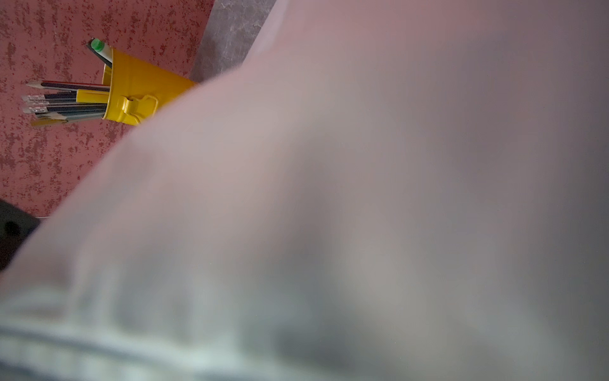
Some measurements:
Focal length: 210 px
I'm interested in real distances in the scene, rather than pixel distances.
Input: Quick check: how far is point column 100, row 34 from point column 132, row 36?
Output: About 4.3 cm apart.
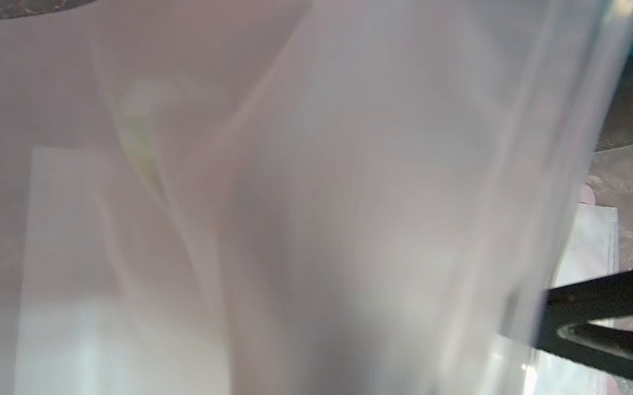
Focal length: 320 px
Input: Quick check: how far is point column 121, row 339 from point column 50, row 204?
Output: About 7.0 cm apart.
